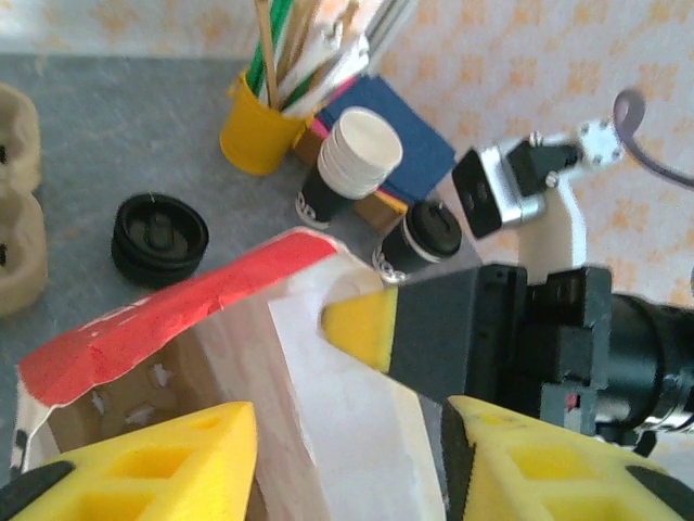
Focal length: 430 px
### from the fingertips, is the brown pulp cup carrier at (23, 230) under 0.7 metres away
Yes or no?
yes

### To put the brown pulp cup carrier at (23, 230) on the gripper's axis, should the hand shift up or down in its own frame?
The gripper should go down.

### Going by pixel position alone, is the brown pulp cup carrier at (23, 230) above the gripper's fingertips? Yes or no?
Yes.

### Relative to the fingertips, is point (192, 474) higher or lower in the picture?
Point (192, 474) is lower in the picture.

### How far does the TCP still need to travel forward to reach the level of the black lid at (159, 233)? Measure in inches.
It's 13.1 inches.

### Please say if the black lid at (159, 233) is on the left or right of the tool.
Hmm, left.

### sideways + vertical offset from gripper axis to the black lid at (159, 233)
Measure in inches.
It's 7.6 inches to the left and 3.6 inches down.

